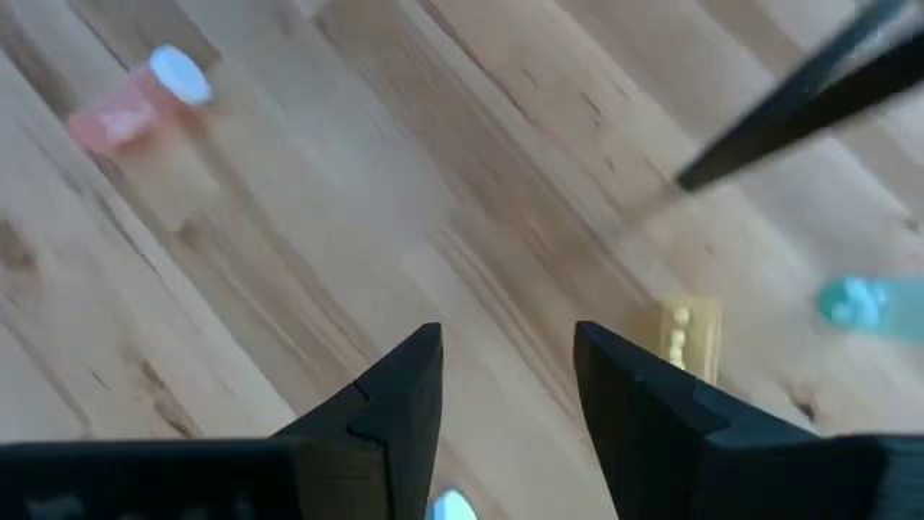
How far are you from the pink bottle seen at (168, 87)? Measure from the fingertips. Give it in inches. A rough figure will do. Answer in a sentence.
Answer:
The pink bottle seen at (168, 87) sits 8 in from the gripper's fingertips.
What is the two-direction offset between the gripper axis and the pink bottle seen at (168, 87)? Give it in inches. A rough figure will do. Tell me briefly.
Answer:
Shift 6 in left and 2 in up.
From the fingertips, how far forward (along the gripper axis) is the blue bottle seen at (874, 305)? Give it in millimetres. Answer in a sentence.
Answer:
The axial distance from the jaws to the blue bottle seen at (874, 305) is 82 mm.
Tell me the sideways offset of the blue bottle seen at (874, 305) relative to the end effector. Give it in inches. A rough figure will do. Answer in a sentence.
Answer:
The left/right gap between the gripper fingers and the blue bottle seen at (874, 305) measures 6 in right.
